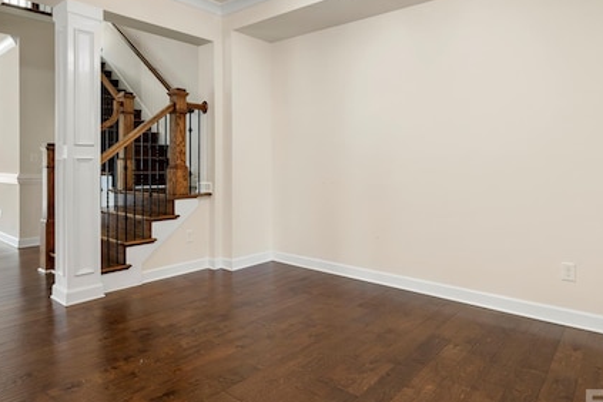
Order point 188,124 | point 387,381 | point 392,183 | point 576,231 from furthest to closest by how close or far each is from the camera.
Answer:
point 188,124, point 392,183, point 576,231, point 387,381

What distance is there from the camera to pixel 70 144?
3.16 metres

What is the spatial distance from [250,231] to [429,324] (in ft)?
7.29

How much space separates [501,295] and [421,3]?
2559 mm

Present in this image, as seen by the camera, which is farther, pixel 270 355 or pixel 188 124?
pixel 188 124

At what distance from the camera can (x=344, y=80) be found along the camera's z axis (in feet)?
13.5

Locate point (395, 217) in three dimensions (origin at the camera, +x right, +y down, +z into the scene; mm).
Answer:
(872, 141, 3875)

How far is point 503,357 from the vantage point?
8.47 ft

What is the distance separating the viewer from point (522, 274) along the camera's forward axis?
10.7ft

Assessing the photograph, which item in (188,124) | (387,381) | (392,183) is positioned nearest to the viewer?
(387,381)

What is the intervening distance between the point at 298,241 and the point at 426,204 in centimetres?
156

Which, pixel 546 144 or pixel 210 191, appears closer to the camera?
pixel 546 144

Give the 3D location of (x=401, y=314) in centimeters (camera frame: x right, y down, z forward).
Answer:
(76, 86, 324)

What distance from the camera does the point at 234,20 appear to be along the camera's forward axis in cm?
414

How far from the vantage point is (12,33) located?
494 centimetres

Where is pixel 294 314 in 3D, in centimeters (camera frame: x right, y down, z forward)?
(-7, 87, 319)

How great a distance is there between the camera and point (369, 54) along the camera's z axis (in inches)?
154

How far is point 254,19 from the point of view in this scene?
3950 mm

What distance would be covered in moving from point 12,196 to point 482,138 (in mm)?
6072

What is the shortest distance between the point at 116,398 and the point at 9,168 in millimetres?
5201

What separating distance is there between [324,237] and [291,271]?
1.67 feet

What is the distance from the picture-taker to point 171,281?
3.97 m

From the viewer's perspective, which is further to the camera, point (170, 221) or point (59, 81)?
point (170, 221)
